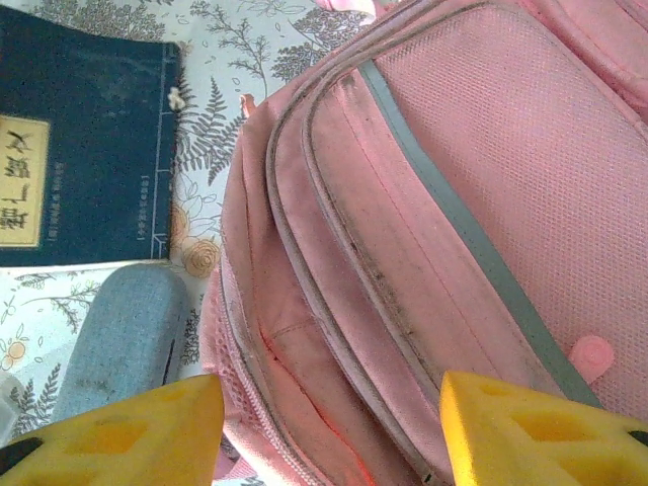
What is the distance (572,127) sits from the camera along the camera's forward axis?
0.594 ft

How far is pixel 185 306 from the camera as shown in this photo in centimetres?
25.4

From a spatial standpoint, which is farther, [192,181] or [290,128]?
[192,181]

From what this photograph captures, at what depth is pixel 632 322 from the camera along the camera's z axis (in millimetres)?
156

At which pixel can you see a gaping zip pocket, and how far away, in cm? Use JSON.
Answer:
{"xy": [303, 353], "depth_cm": 18.3}

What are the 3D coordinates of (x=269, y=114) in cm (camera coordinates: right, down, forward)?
(-3.4, -7.5, 23.3)

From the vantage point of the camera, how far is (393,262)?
0.592 feet

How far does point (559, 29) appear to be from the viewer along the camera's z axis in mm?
208

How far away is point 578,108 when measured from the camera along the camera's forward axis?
18.3 centimetres

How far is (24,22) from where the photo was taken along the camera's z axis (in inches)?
11.47

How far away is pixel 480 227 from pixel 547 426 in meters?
0.11

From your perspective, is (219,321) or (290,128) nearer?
(219,321)

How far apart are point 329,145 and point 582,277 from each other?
13.0 centimetres

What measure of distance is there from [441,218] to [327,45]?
20.3cm

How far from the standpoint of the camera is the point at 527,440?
62mm

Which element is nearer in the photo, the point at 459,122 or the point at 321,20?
the point at 459,122

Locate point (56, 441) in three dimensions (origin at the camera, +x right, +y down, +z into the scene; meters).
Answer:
(-0.044, 0.032, 0.063)

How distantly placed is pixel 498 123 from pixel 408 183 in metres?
0.05
